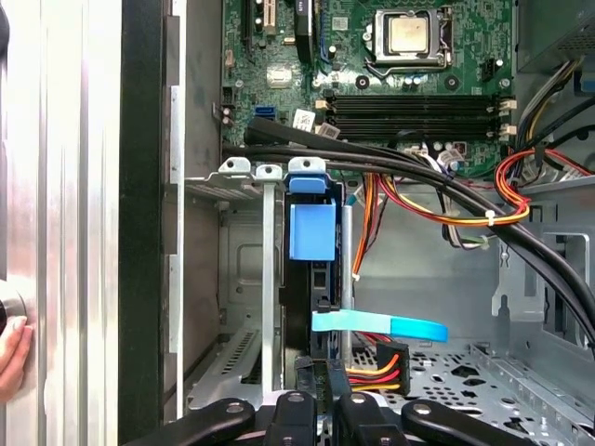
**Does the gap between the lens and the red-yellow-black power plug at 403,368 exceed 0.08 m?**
yes

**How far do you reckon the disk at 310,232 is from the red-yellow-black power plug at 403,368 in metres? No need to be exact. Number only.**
0.08

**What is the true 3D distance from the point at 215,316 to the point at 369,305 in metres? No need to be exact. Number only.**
0.13

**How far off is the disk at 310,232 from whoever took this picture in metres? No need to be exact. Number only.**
0.17

